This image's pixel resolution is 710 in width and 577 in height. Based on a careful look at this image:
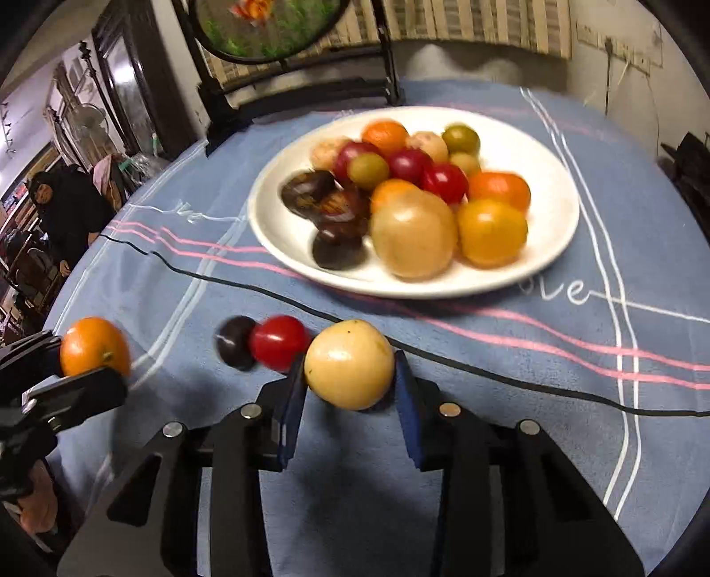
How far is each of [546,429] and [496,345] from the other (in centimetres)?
5.0

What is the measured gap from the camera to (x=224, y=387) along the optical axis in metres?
0.142

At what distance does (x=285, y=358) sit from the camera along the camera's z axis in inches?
4.99

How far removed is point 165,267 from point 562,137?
462mm

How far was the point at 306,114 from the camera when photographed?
0.401 m

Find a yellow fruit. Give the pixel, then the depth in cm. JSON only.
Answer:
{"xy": [349, 364], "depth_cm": 10.1}

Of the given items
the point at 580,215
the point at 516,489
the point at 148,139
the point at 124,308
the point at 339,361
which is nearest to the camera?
the point at 516,489

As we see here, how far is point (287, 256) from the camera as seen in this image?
142 millimetres

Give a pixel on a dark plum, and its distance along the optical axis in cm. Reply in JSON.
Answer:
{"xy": [234, 342], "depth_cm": 13.7}

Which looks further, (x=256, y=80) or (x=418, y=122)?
(x=256, y=80)

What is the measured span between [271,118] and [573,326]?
547 millimetres

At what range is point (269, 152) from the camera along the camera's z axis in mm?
312

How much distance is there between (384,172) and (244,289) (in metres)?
0.124

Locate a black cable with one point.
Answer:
(510, 380)

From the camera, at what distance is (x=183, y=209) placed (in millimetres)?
282

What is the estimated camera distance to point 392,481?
0.317 feet

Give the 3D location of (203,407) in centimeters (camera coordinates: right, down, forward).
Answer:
(-8.9, 7.0, 13.6)

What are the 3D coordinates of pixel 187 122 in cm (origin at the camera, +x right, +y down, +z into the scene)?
(-95.9, -97.9, 115.6)

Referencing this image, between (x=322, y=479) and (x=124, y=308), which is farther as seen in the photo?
(x=124, y=308)

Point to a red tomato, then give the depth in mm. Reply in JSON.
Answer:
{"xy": [278, 342], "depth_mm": 127}

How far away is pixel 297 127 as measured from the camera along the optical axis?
0.362 m

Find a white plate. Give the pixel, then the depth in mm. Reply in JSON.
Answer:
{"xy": [550, 249], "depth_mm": 110}
